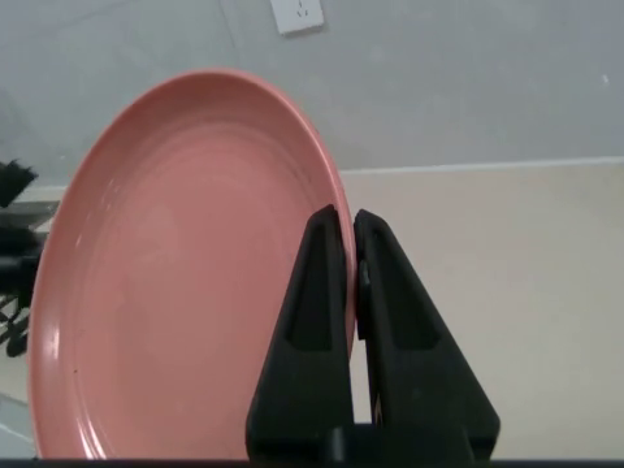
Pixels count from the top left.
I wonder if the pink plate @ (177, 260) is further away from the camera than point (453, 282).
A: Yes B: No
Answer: B
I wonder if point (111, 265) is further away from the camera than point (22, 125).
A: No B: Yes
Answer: A
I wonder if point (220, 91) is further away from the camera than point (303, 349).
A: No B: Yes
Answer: B
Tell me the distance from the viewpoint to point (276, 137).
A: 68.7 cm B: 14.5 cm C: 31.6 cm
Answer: B
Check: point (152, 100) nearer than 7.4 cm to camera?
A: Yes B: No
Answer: B
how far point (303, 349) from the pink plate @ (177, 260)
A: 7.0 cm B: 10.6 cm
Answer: B
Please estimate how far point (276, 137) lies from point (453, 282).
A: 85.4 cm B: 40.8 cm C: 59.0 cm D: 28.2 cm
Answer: B
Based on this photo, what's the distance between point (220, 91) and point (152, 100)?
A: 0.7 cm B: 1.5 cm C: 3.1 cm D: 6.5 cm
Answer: C
